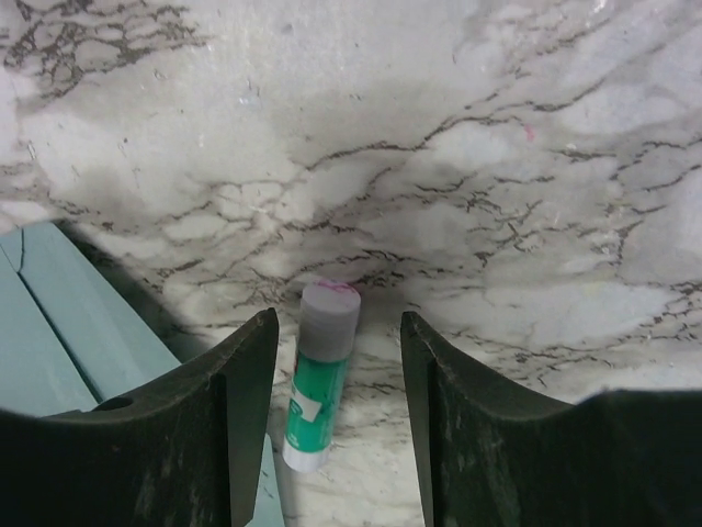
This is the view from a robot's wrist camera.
Need depth of the green-and-white glue stick near 330,306 from the camera. [metres] A rough figure will do.

I'd estimate 0.14 metres.

